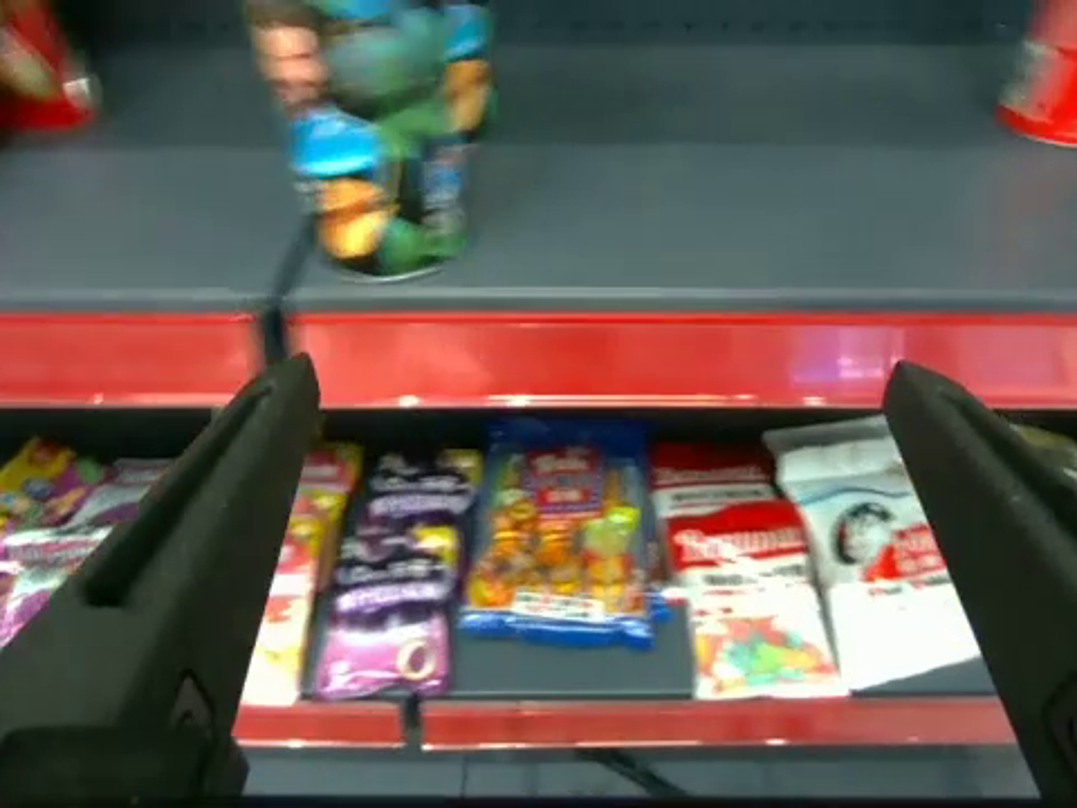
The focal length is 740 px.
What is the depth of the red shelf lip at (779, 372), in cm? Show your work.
Actual size ≈ 4.0 cm
Endpoints: (779, 315), (779, 407)
Size in pixels = 407 − 315 = 92 px
Distance from the camera = focal length × actual size / size in pixels = 740 × 4.0 / 92 = 32.2 cm
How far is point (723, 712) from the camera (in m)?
0.605
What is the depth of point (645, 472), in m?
0.726
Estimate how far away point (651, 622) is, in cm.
63.5
